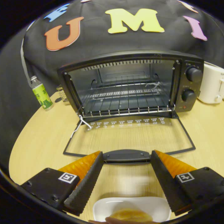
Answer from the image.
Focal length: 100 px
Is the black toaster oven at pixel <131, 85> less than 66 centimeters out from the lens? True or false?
true
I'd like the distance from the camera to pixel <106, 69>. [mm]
402 millimeters
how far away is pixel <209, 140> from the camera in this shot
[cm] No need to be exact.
15 centimeters
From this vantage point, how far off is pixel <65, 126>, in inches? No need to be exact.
13 inches
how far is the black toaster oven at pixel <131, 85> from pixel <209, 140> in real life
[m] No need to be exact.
0.32 meters
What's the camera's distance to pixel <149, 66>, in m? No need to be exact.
0.35 meters
